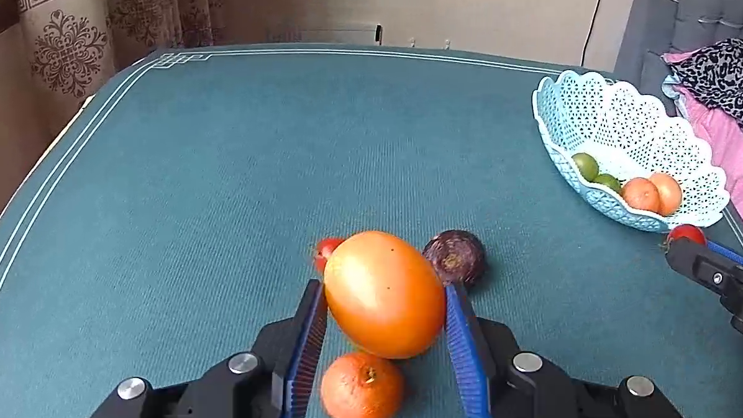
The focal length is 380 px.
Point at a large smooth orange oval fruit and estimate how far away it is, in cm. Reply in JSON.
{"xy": [384, 292], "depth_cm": 11.0}
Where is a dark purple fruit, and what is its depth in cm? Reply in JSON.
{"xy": [456, 253], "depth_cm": 22.8}
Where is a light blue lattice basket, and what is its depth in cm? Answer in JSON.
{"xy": [598, 118], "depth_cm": 37.2}
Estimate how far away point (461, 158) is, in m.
0.337
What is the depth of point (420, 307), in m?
0.110
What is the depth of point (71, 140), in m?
0.301
